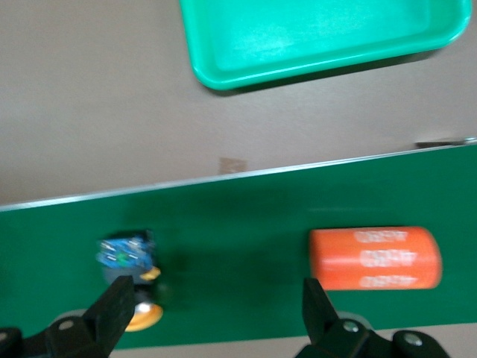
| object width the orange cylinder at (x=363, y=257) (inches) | 1.8 |
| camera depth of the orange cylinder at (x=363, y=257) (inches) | 8.4 |
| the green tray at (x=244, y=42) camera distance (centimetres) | 29.1 |
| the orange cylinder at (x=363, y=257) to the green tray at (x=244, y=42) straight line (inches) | 9.0 |
